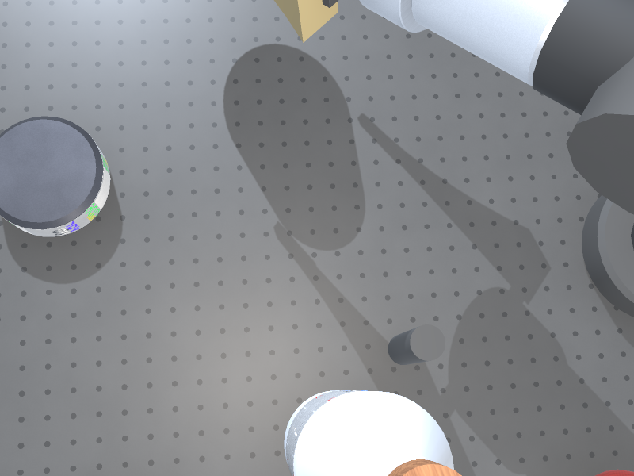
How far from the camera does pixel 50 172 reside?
0.513 meters

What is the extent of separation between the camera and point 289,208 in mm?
558

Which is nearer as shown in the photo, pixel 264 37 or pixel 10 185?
pixel 10 185

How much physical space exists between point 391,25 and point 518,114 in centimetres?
12.9

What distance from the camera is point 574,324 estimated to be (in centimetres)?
55.7

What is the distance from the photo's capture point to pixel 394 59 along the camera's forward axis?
591mm

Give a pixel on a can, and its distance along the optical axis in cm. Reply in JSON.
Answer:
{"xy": [51, 177], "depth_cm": 51.3}

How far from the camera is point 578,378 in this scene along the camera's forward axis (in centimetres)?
54.8

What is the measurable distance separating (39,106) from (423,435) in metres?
0.405

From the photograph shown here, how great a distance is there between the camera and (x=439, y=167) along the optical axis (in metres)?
0.575

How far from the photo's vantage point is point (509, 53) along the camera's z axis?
0.351 meters

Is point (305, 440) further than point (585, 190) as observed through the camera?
No

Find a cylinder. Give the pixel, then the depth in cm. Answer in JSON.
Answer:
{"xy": [417, 345], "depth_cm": 46.2}

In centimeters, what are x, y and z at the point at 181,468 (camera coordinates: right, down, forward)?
(-9.7, 16.5, 51.2)

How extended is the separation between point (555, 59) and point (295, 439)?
0.787ft

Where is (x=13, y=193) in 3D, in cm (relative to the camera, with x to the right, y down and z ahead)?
(-21.5, -3.1, 50.8)

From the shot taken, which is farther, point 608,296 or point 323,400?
point 608,296

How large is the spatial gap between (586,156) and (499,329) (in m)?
0.238

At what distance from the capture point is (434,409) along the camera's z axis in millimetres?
535
